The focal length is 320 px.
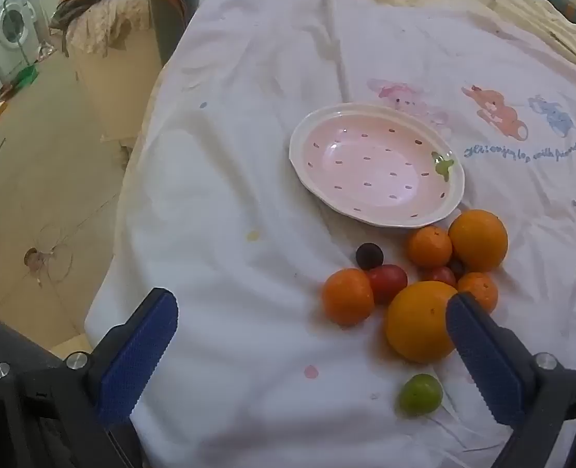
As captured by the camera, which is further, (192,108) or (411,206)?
(192,108)

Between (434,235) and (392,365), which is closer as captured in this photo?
(392,365)

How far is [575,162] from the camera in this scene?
0.34m

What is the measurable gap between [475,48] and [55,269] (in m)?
1.30

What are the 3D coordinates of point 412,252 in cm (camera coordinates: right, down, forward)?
(10.9, 1.8, 26.8)

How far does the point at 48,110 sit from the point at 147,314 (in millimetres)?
1882

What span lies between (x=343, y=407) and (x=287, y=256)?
0.13 metres

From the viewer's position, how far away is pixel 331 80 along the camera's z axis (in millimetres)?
433

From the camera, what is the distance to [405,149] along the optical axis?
0.37 metres

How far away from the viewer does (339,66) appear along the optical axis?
44.1cm

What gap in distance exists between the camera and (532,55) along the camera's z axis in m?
0.58

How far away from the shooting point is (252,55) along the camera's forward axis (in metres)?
0.46

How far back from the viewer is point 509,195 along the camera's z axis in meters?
0.31

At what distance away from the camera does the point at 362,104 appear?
0.38 metres

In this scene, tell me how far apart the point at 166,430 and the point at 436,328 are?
19.9cm

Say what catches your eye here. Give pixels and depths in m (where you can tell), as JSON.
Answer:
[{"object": "washing machine", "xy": [11, 22]}, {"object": "tiled floor", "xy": [40, 159], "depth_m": 1.077}]

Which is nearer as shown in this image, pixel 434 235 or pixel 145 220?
pixel 434 235

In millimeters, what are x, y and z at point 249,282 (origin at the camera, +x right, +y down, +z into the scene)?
(-30, 38, 246)
